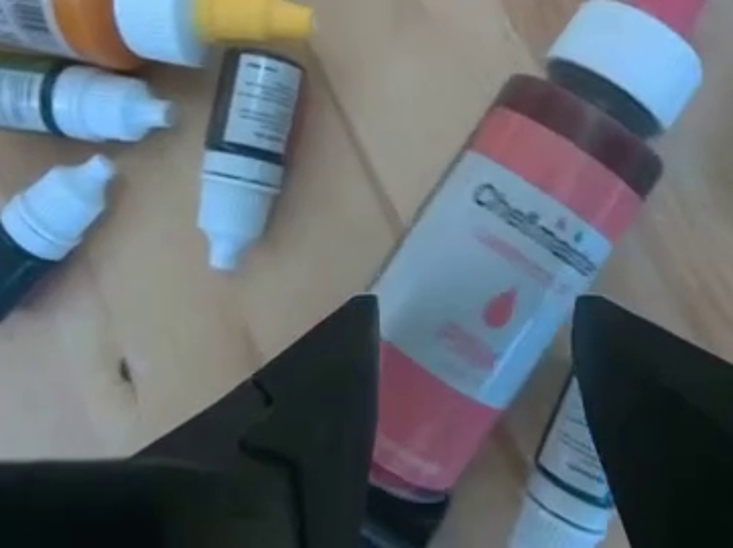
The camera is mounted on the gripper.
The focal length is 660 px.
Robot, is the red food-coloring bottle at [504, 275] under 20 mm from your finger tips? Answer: Yes
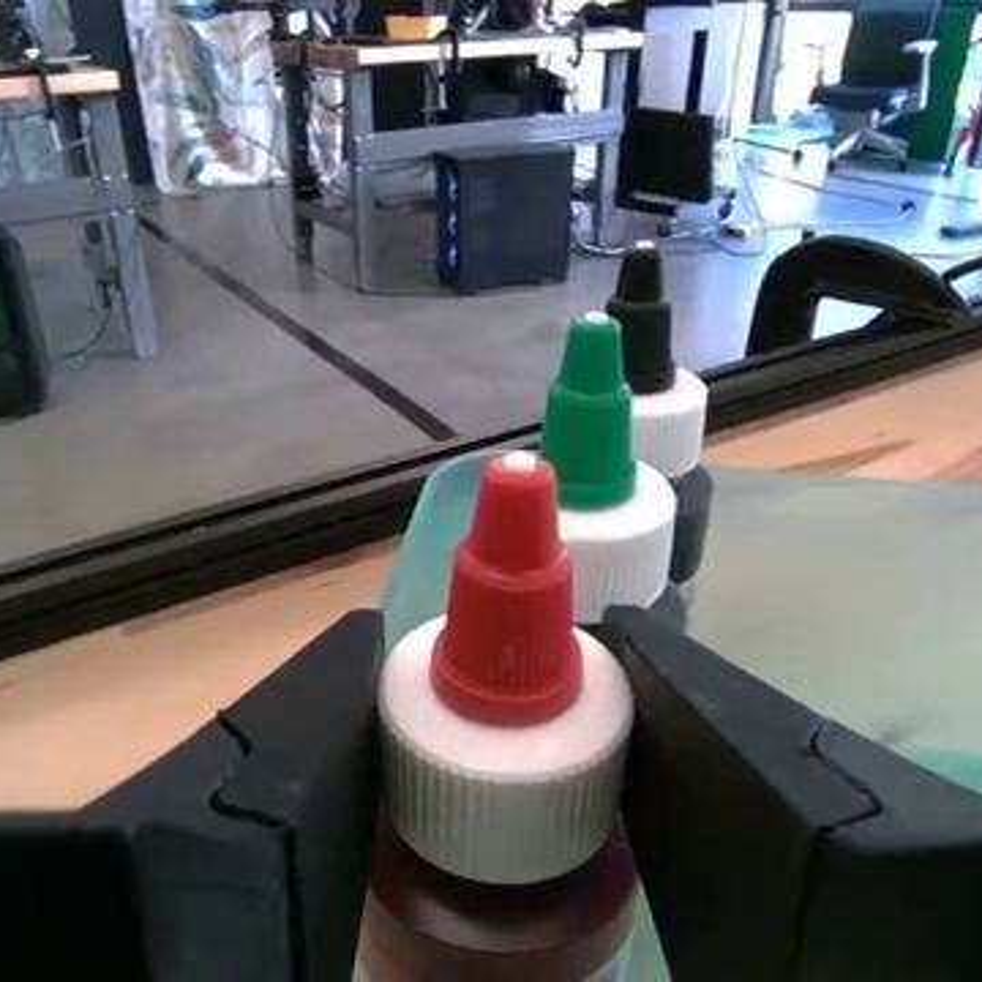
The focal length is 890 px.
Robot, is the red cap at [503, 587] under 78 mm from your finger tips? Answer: Yes
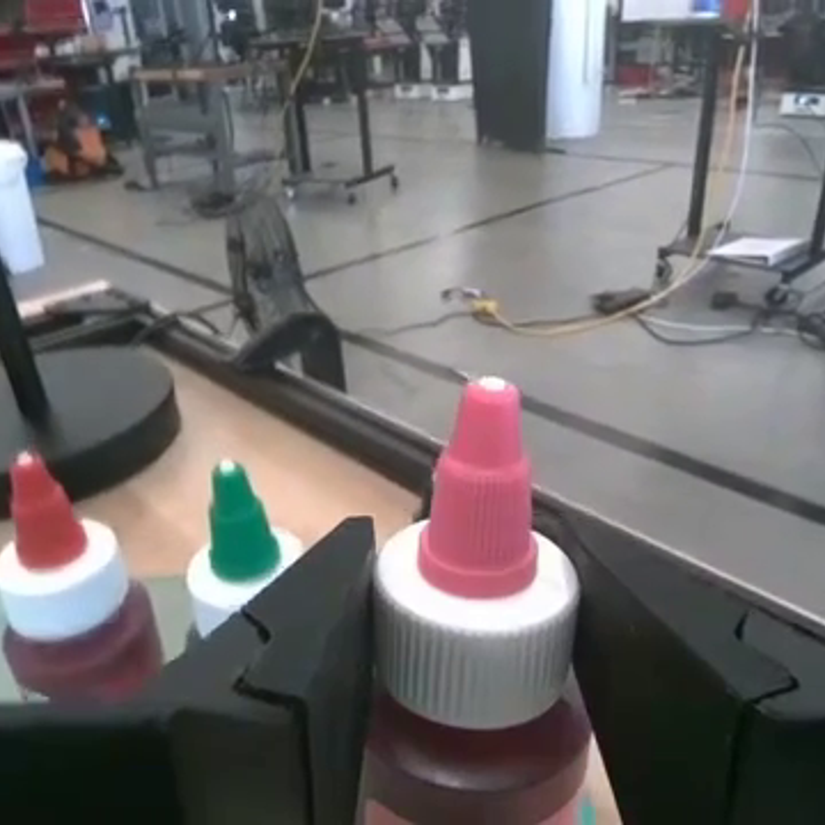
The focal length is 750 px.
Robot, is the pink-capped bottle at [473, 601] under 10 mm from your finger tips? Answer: No
